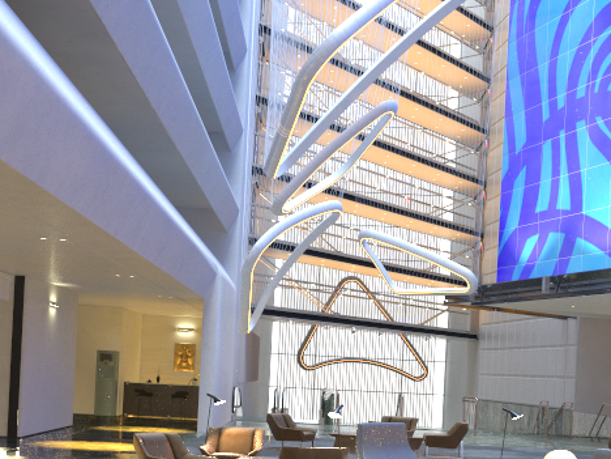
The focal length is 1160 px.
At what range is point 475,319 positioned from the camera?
58.1 meters

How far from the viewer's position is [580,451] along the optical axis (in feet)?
94.7

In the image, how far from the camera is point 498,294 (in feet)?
122

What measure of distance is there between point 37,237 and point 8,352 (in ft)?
27.1

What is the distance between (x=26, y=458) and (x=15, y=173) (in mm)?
9499

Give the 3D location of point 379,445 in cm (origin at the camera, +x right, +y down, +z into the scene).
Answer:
(109, 318, 1689)

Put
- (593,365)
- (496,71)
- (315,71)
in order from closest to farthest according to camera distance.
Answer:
(315,71) → (593,365) → (496,71)

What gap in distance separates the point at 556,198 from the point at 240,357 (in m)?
12.1

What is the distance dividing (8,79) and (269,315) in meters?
34.2

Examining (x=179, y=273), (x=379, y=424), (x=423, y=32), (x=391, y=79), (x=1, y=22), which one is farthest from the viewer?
(x=391, y=79)

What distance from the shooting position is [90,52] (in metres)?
19.4

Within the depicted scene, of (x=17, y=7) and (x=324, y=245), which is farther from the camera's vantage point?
(x=324, y=245)

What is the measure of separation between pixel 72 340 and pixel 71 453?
340 inches

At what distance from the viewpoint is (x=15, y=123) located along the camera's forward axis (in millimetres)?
10378

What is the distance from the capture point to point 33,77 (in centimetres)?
1028

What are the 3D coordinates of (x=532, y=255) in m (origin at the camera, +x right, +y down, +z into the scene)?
(7.28, 0.85, 37.35)

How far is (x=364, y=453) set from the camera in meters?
16.4

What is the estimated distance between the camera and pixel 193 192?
34.1 meters

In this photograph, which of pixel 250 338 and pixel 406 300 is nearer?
pixel 250 338

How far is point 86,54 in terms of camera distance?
19.5 meters

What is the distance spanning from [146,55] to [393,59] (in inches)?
394

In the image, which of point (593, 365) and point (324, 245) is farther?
point (324, 245)

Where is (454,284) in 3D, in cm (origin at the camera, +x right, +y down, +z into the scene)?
(726, 267, 5622)
